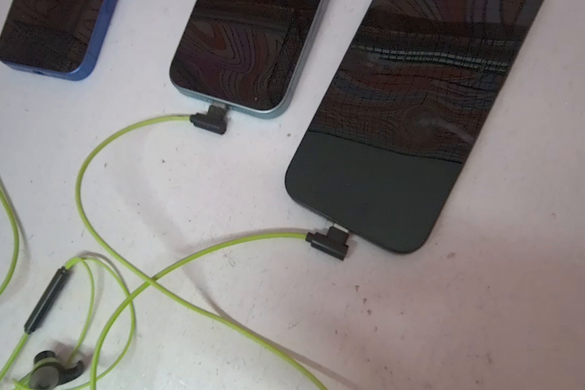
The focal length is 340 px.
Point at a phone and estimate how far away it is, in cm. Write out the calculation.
Location: (410, 96)
Edges: (351, 42), (489, 111)
Size in the image = sqrt((489 - 351)**2 + (111 - 42)**2) = 154 px
Physical size ~ 7.3 cm
Depth = focal length * physical size / size in the image = 340 * 7.3 / 154 = 16.1 cm
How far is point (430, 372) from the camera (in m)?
0.149
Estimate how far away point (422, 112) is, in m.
0.162
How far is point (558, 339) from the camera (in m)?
0.141
